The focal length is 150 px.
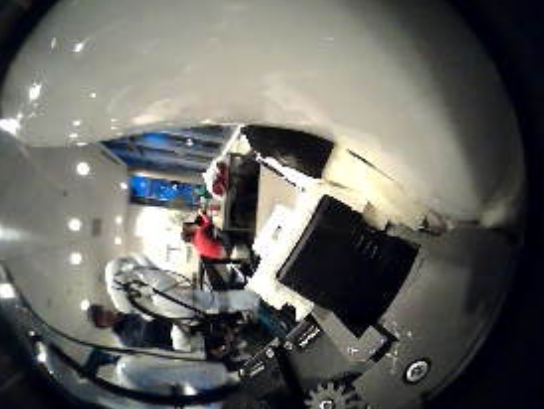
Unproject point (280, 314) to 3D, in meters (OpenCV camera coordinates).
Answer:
(0.040, 0.379, 0.454)

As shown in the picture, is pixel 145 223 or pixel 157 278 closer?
pixel 157 278

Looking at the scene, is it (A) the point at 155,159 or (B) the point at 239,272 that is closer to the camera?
(B) the point at 239,272

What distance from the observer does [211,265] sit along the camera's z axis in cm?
123.9

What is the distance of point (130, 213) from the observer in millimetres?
4516

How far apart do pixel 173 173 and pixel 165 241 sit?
277.5 centimetres

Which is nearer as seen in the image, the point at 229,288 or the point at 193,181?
the point at 229,288

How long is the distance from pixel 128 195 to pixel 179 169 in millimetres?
2557

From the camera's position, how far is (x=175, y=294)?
1.301ft

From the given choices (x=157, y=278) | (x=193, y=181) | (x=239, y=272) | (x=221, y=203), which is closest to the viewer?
(x=157, y=278)

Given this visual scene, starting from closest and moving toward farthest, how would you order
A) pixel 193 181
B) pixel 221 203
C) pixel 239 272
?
pixel 239 272
pixel 221 203
pixel 193 181

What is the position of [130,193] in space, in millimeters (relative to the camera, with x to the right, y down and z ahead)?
(-5955, -361, 4651)

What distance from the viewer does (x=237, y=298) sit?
0.59 metres

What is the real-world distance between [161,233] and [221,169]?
5091mm

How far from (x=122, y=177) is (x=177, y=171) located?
91.39 inches

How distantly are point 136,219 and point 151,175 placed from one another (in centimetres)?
193.7

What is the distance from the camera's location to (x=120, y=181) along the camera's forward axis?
3.84m

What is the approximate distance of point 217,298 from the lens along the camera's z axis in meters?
0.53

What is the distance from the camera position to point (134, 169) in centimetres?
439.6

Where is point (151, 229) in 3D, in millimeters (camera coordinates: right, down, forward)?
(-4701, 1080, 4804)

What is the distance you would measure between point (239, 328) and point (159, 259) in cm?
617.5

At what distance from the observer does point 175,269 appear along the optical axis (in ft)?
16.13

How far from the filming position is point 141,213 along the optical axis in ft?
15.58
